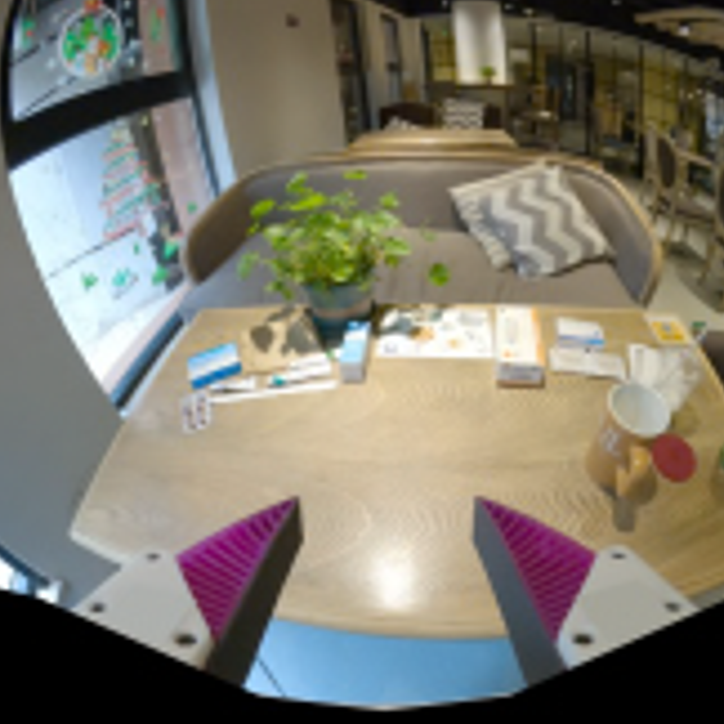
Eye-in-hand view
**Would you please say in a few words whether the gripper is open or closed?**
It is open

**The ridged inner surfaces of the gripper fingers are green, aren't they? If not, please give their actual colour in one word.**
Purple

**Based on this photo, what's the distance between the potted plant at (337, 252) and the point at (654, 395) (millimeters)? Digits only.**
531

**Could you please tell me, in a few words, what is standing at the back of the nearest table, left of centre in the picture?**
A leafy potted plant

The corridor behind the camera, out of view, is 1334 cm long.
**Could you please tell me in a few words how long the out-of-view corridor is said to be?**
1334 cm

